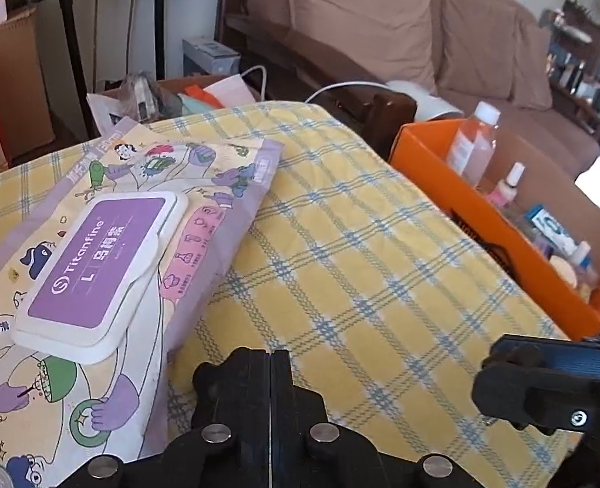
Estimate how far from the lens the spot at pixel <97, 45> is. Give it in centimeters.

73.8 cm

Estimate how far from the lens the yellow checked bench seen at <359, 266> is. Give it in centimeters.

22.4 cm

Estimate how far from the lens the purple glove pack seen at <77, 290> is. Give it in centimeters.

14.1 cm

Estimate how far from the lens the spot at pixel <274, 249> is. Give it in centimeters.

22.0 cm

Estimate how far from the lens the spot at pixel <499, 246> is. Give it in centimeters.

29.7 cm

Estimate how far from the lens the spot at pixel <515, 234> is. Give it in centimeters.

28.1 cm

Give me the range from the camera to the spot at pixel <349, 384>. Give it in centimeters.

16.8 cm

